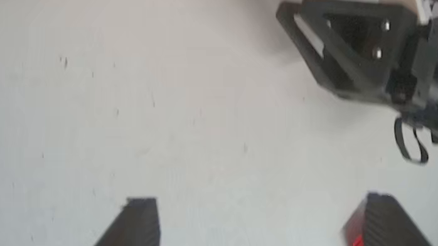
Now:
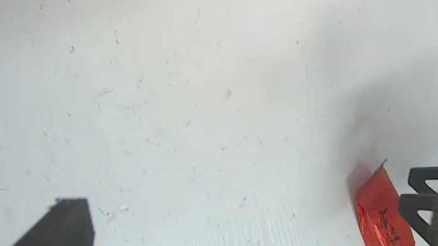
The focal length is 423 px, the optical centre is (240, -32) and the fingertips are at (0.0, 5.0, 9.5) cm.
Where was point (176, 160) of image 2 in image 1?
[200, 214]
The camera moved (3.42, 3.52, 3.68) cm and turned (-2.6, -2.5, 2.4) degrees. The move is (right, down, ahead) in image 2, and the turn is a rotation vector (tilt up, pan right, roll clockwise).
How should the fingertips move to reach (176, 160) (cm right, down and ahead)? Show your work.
Match in image 1: (200, 214)
Lens distortion: small
With the camera's turn undone = (200, 214) rotated by (2.6, 2.5, -2.4) degrees = (229, 189)
Shift in x = 229 - 176 = 53 px
Pixels from centre = 229 - 240 = -11 px
Depth = (focal length × move right - pixels from centre × move ahead) / shift = (423 × 3.42 - (-11) × 3.68) / 53 = (1446.66 - (-40.48)) / 53 = 1487.14 / 53 = 28.1 cm
Right of the camera ≈ -4.3 cm
Down from the camera ≈ 12.0 cm
From the fingertips = (right, down, depth) - fingertips = (-4.3, 12.0, 28.1) - (0.0, 5.0, 9.5) = (-4.3, 7.0, 18.6) cm
Between the fingers? no
